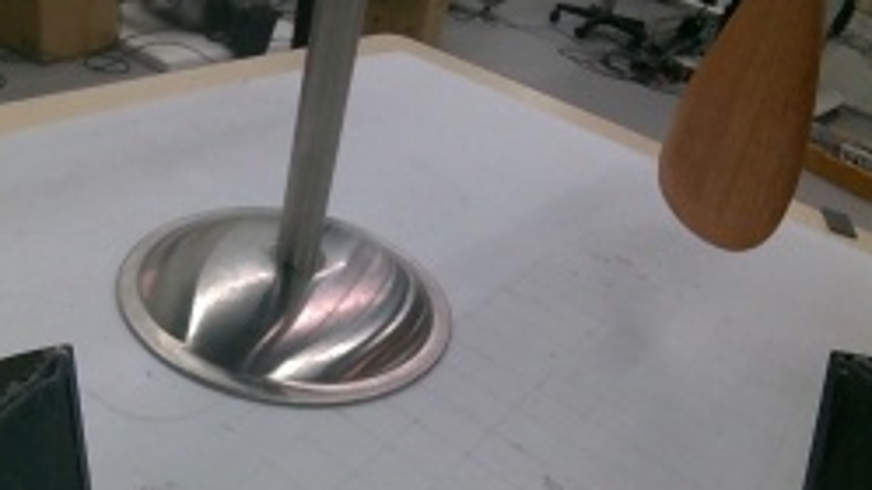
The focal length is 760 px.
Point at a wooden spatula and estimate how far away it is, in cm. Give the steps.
Position in the image: (737, 138)
Edges: (705, 61), (813, 91)
Size in the image = √((813 − 705)² + (91 − 61)²) = 112 px
Real size ≈ 4.4 cm
Depth = focal length × real size / size in the image = 760 × 4.4 / 112 = 29.9 cm
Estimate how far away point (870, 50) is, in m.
3.506
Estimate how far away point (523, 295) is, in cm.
39.3
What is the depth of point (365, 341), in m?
0.324
